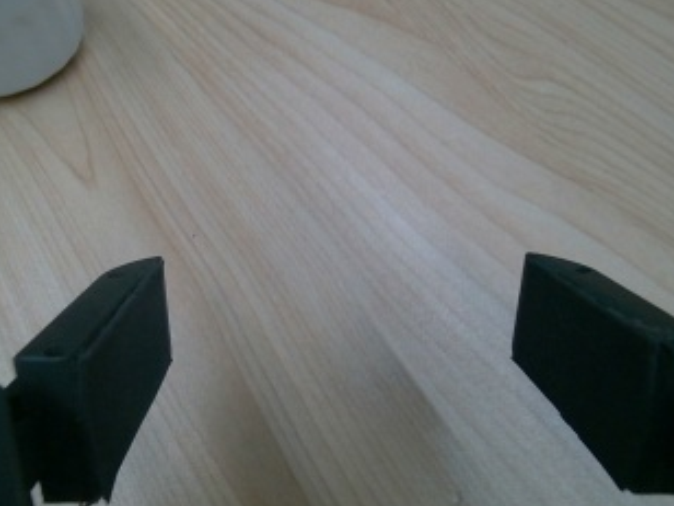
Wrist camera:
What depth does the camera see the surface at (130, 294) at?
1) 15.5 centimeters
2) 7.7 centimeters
2
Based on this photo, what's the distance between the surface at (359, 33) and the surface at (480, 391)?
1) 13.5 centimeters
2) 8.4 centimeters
1
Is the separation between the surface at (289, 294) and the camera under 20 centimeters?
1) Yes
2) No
1
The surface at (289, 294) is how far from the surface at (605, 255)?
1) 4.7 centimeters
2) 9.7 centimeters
2
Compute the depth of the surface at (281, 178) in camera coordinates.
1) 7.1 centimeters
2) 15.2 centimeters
2
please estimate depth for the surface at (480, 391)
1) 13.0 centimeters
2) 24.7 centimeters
1
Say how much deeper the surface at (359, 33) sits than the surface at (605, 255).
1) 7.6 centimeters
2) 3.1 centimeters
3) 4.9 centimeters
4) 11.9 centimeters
2
